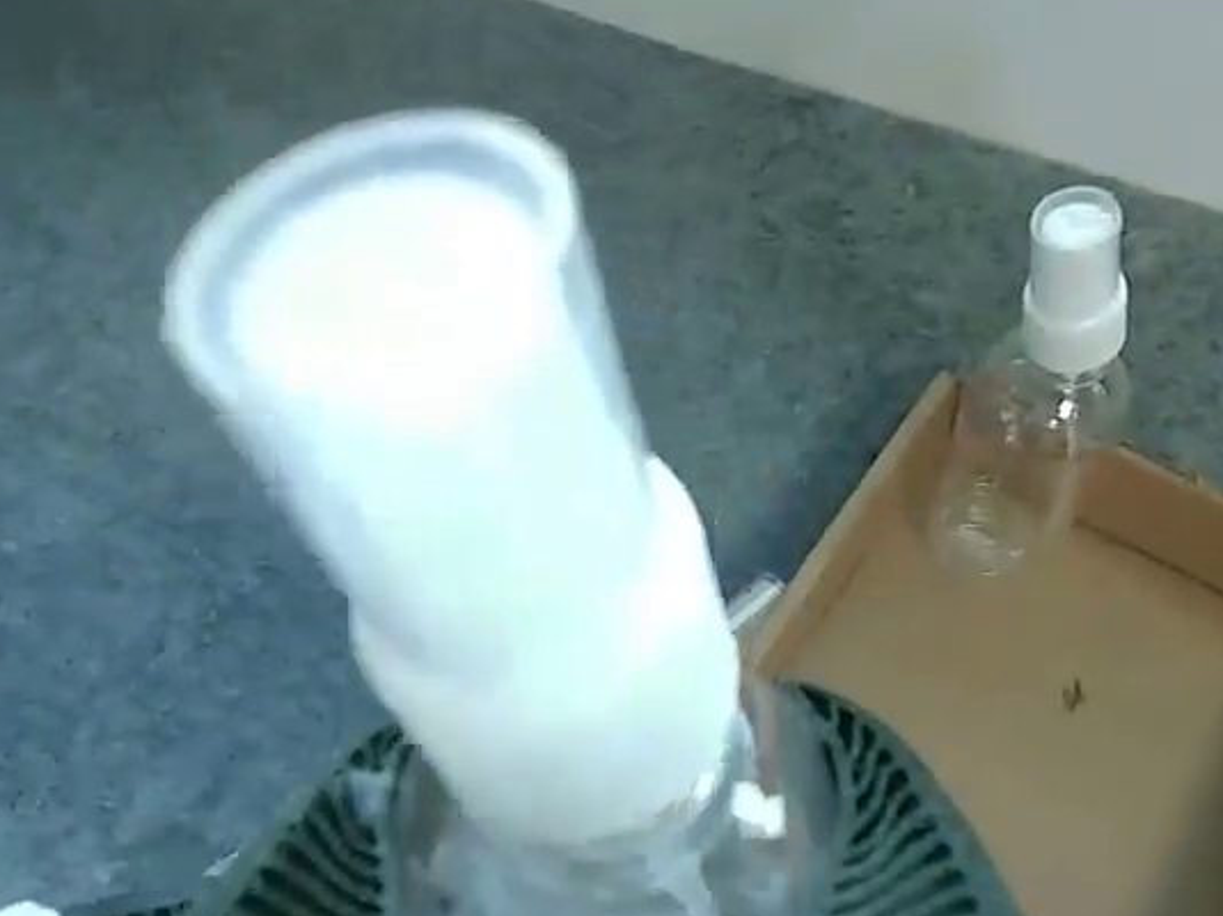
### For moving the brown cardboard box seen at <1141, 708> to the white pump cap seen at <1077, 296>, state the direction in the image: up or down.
Up

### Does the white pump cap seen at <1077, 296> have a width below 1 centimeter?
Nope

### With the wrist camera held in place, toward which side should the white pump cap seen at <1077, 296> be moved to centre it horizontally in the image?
Left

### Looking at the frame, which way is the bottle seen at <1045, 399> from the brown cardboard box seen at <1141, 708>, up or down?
Up

